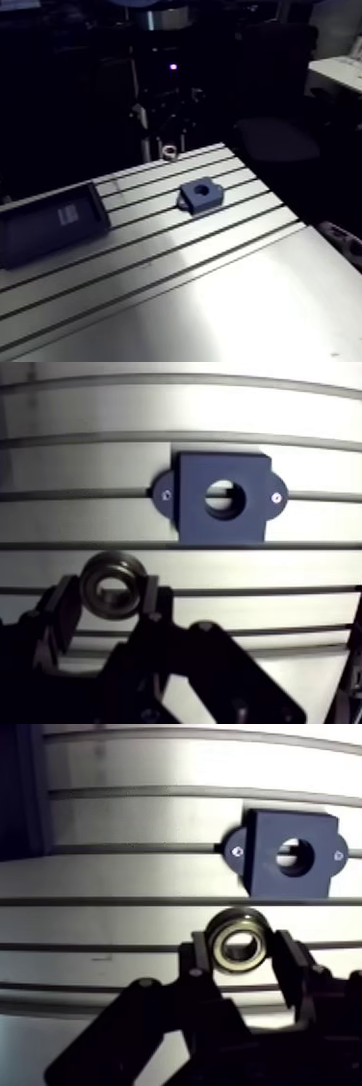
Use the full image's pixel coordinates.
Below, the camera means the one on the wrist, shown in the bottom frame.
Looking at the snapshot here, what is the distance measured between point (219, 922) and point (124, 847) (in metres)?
0.174

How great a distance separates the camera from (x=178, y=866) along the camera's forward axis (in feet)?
1.067

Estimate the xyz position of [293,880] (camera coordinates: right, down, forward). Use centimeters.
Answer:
(9.6, -2.1, 30.8)

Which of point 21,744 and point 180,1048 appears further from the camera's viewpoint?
point 180,1048

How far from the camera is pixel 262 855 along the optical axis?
29.8 centimetres

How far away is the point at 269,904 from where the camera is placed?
345 mm

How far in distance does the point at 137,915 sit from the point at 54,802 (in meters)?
0.128

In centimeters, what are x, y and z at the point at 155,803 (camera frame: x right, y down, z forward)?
(-2.1, -8.5, 30.3)

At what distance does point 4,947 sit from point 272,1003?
0.972ft

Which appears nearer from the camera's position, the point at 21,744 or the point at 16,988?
the point at 21,744

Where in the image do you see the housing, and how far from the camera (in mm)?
(287, 854), 323 mm

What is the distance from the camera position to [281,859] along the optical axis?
32.4 cm

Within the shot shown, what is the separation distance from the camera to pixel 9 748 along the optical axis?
27.1 cm

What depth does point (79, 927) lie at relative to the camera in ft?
1.131

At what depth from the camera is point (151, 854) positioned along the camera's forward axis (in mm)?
320

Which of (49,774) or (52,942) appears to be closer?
(49,774)

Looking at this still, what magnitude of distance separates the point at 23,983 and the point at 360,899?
371 millimetres

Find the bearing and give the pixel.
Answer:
(241,938)

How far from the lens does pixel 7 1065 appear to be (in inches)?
15.94
